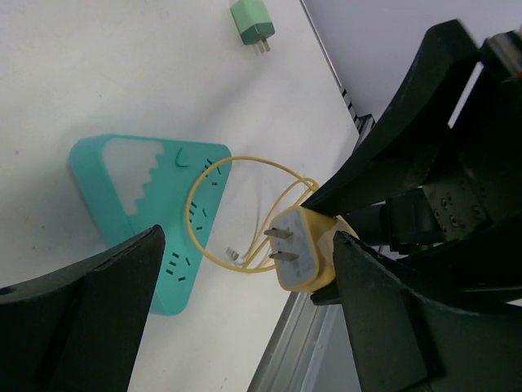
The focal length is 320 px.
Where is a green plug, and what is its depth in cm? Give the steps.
Pixel: (252, 21)
Opposite edges: (238, 31), (270, 19)
Span in pixels = √((270 − 238)² + (31 − 19)²) = 34 px
Actual span ≈ 4.1 cm
Distance from the camera = focal length × actual span / span in pixels = 320 × 4.1 / 34 = 38.6 cm
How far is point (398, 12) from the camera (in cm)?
53.4
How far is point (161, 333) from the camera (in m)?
0.252
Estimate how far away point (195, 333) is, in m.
0.276
